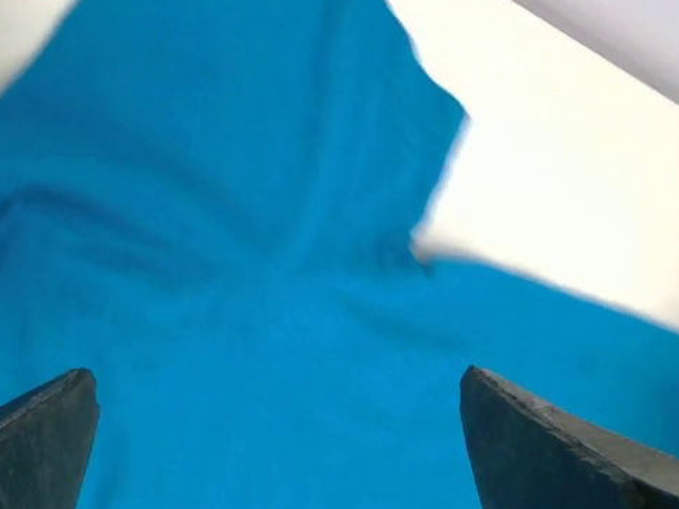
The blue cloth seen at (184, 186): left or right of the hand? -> left
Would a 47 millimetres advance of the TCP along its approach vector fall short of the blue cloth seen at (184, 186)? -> Yes.
